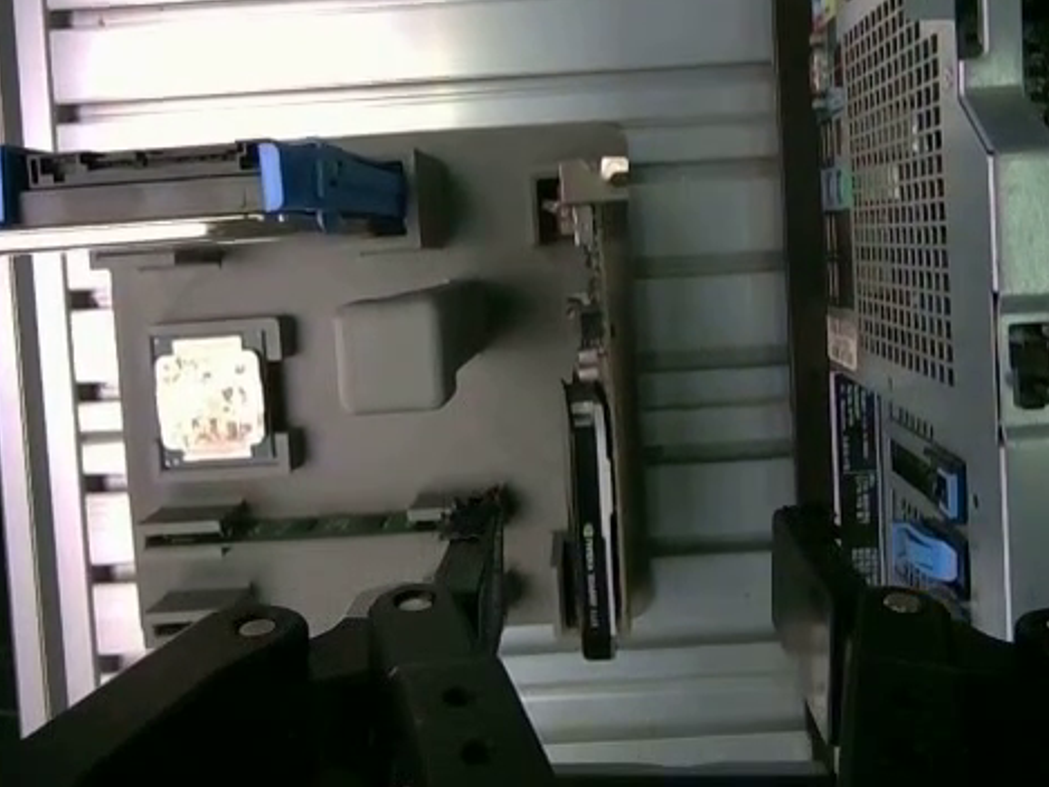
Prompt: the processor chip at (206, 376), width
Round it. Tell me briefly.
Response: That'd be about 4 cm.

